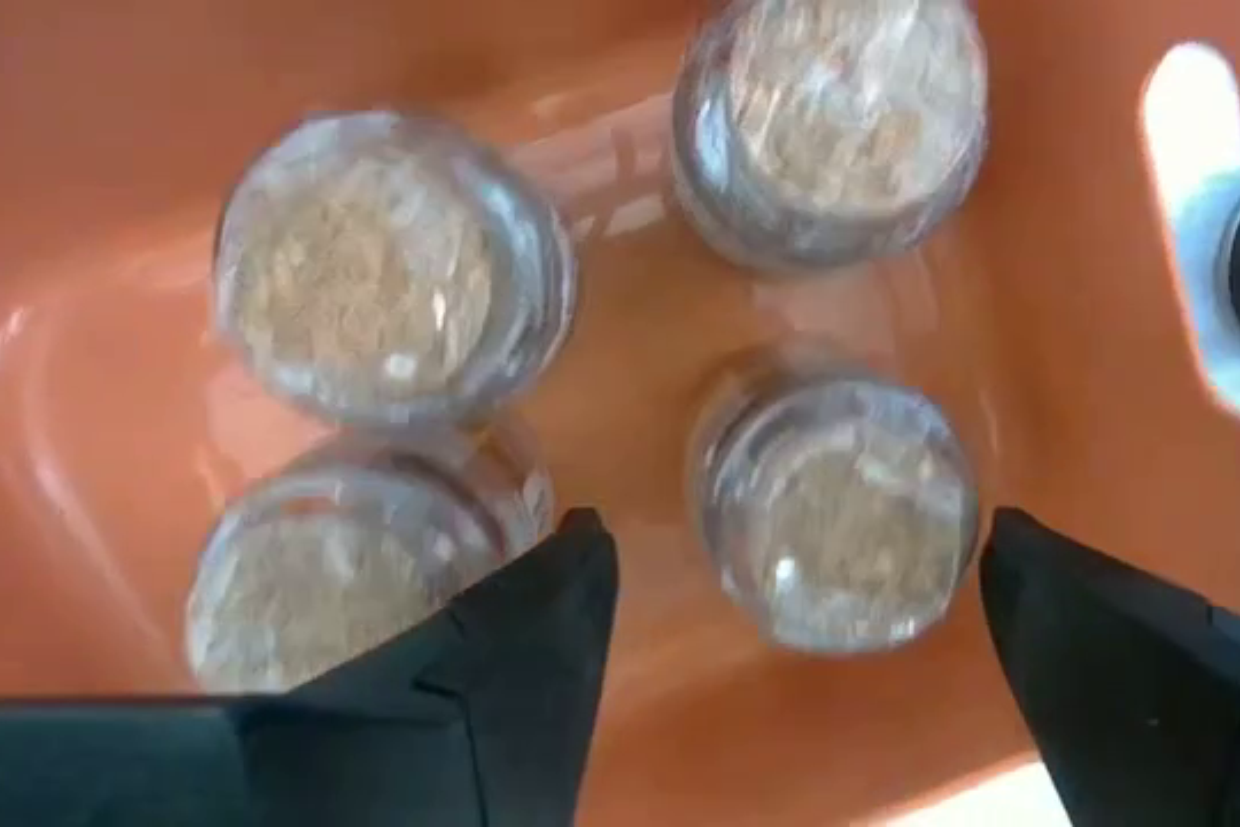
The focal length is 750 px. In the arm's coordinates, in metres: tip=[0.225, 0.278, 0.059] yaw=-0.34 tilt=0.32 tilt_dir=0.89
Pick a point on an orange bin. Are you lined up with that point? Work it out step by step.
Orange bin: pixel (1025, 318)
Spot straight below the gripper: (796, 550)
Gap right in the picture ≈ 0.047 m
Gap up in the picture ≈ 0.037 m
Picture right, in the arm's axes = (cos(yaw), sin(yaw)) = (cos(-0.34), sin(-0.34)) = (0.943, -0.333)
Picture up, in the arm's axes = (-sin(yaw), cos(yaw)) = (0.333, 0.943)
Move = gap right × picture right + gap up × picture up = 0.047 × (0.943, -0.333) + 0.037 × (0.333, 0.943) = (0.057, 0.019) m
Target = tip + move = (0.225, 0.278) + (0.057, 0.019) = (0.282, 0.297) m
Distance to move = √(0.057² + 0.019²) = 0.060 m
Lined up (within 0.02 m)? 0.060 ≥ 0.02, so no
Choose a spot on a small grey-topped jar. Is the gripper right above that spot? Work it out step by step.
Small grey-topped jar: pixel (830, 472)
Spot straight below the gripper: (796, 550)
Gap right in the picture ≈ 0.001 m
Gap up in the picture ≈ 0.013 m
Picture right, in the arm's axes = (cos(yaw), sin(yaw)) = (cos(-0.34), sin(-0.34)) = (0.943, -0.333)
Picture up, in the arm's axes = (-sin(yaw), cos(yaw)) = (0.333, 0.943)
Move = gap right × picture right + gap up × picture up = 0.001 × (0.943, -0.333) + 0.013 × (0.333, 0.943) = (0.005, 0.012) m
Target = tip + move = (0.225, 0.278) + (0.005, 0.012) = (0.230, 0.290) m
Distance to move = √(0.005² + 0.012²) = 0.013 m
Lined up (within 0.02 m)? 0.013 < 0.02, so yes
